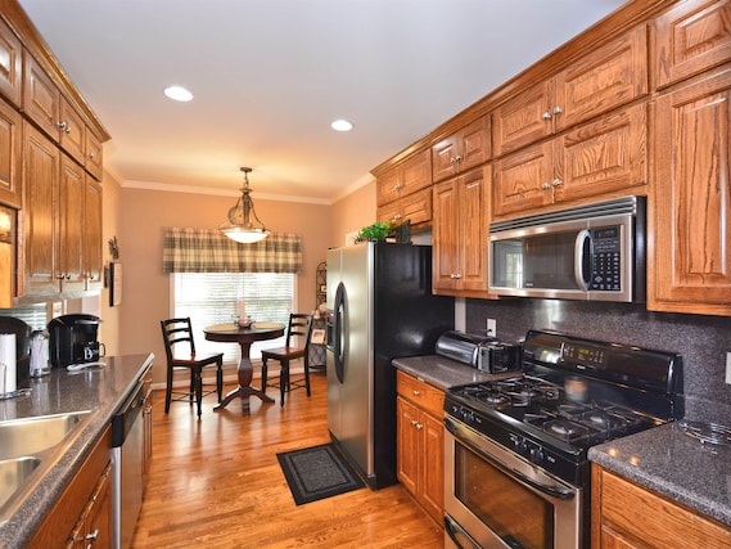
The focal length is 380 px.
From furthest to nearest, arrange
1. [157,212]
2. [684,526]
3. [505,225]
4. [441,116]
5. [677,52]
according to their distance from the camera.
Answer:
[157,212] → [441,116] → [505,225] → [677,52] → [684,526]

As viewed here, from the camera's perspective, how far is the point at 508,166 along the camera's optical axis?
84.0 inches

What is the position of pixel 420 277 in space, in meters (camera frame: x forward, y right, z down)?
(2.78, 0.41, 0.02)

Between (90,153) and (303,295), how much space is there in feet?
11.2

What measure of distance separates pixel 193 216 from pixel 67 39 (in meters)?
3.30

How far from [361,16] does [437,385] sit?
184 centimetres

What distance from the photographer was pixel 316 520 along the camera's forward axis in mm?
2311

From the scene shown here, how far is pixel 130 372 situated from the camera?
2270 millimetres

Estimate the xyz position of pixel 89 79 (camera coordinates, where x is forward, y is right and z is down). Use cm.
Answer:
(213, -158, -112)

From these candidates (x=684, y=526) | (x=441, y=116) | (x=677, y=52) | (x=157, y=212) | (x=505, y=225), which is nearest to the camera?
(x=684, y=526)

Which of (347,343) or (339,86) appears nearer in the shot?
(339,86)

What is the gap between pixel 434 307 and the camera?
9.33 feet

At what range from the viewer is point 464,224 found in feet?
8.04

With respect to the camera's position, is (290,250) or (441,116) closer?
(441,116)

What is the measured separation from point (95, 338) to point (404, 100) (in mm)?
2566

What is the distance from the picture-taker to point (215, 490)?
2.59 m

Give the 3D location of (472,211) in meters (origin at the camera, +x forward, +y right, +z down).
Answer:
(2.39, 0.67, -0.40)

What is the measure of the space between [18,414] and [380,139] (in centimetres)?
279

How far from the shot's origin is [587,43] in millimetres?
1682

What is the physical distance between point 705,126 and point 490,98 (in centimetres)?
116

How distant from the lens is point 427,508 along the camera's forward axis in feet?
7.50

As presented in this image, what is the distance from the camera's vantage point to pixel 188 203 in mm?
4899
